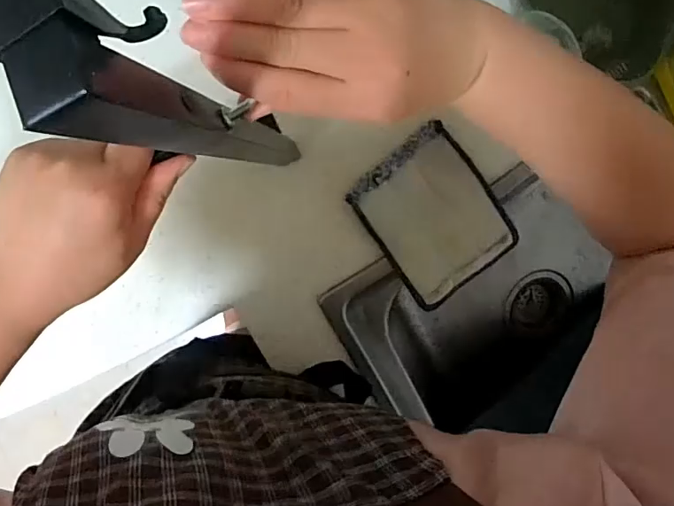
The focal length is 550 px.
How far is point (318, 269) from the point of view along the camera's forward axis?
1.865ft

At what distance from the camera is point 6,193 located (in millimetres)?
237

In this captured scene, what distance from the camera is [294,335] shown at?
577 millimetres

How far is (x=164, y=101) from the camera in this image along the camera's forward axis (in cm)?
18.1

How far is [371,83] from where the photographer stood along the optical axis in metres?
0.221

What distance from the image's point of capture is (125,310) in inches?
22.83

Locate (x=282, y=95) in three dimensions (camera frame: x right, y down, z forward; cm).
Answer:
(-2.3, -6.7, 22.6)

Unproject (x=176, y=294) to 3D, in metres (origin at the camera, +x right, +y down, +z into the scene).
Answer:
(-0.172, 0.048, 0.577)

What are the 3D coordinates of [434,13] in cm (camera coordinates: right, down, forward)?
(4.7, -10.1, 22.2)

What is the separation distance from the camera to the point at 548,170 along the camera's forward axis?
28.1cm

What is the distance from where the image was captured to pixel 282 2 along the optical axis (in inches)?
8.07

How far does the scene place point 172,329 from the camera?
0.586 meters
